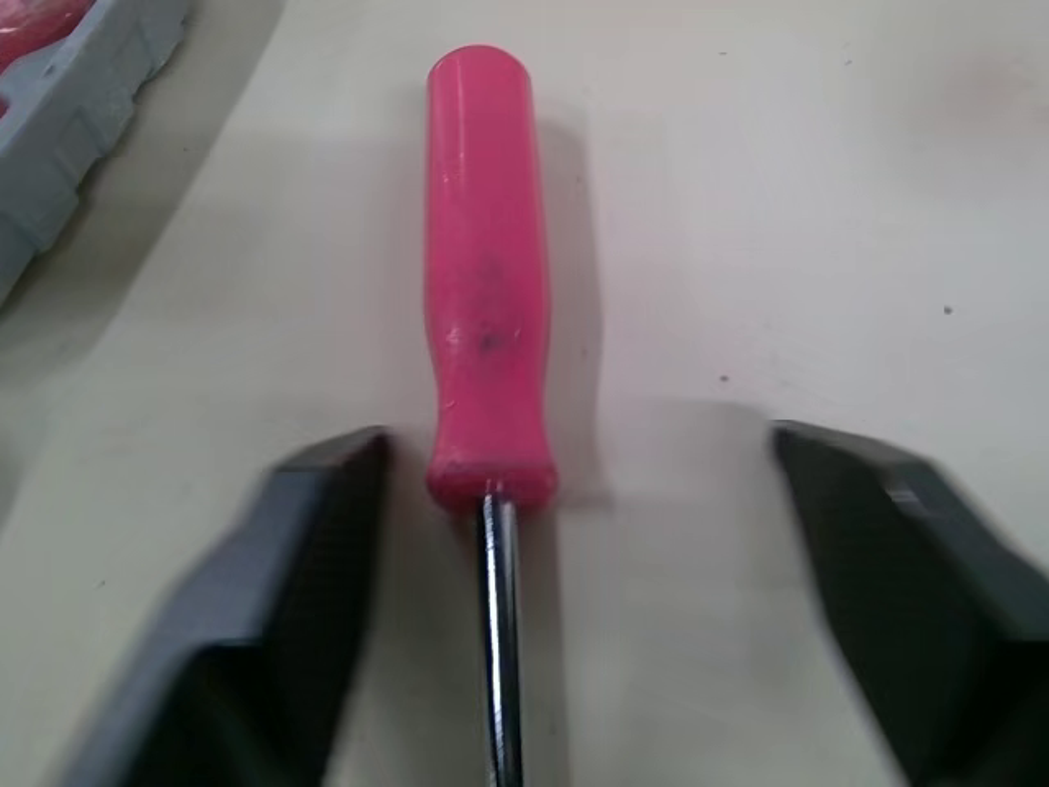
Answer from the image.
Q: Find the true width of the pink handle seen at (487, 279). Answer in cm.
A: The pink handle seen at (487, 279): about 1.9cm.
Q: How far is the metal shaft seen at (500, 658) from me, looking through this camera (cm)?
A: Close to 7.9cm.
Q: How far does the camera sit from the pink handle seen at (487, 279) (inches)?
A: Its depth is about 3.8in.
